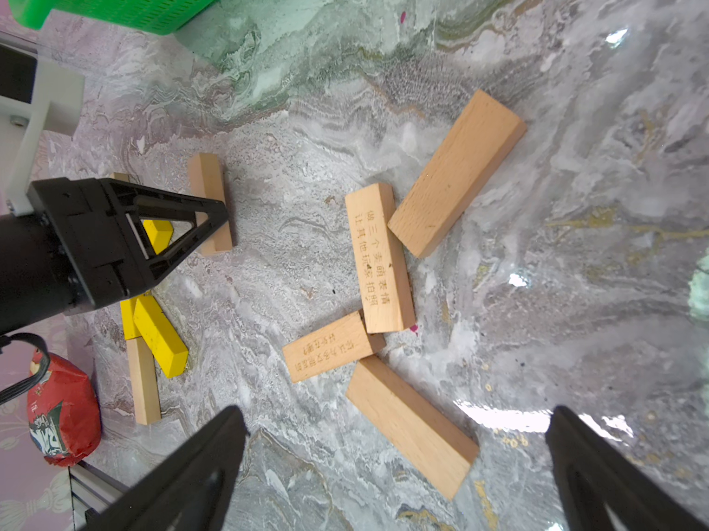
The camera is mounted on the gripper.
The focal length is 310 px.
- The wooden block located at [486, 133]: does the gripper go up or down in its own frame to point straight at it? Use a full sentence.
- In the gripper frame, pointing straight at the wooden block located at [486, 133] requires the gripper to move up.
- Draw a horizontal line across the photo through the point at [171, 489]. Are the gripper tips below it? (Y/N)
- N.
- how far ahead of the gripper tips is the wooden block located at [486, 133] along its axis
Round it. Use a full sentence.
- In the pointing direction, the distance still to close between the jaws and the wooden block located at [486, 133] is 8 centimetres.
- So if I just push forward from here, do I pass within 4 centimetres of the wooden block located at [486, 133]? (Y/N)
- N
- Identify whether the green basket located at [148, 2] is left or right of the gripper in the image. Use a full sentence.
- For alignment with the green basket located at [148, 2], the direction of travel is left.
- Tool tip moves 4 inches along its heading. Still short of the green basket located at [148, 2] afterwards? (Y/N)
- Y
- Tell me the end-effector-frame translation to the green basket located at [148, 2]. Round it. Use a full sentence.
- Using the gripper's own axes, the move from the fingertips to the green basket located at [148, 2] is 19 centimetres to the left, 14 centimetres up and 23 centimetres forward.
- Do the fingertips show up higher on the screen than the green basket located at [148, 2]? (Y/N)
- N.
